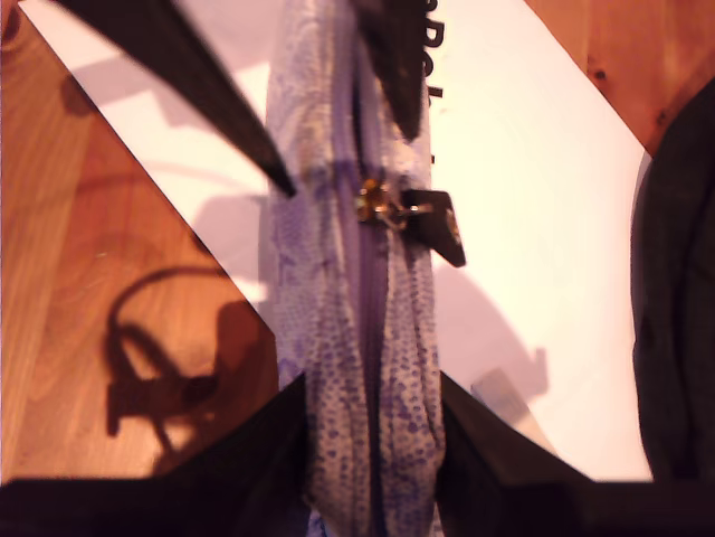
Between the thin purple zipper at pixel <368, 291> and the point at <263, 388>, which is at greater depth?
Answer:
the point at <263, 388>
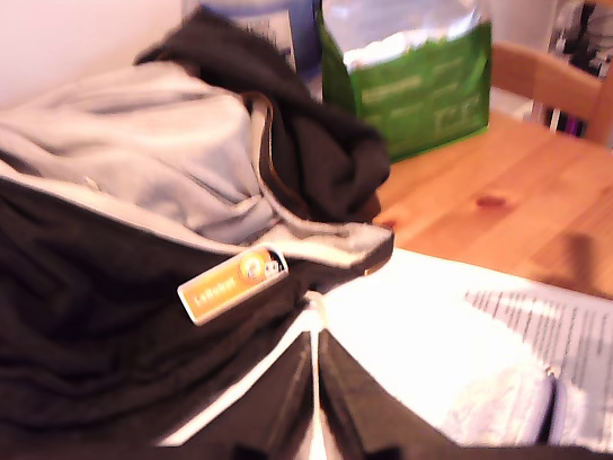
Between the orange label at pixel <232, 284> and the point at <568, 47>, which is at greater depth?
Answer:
the point at <568, 47>
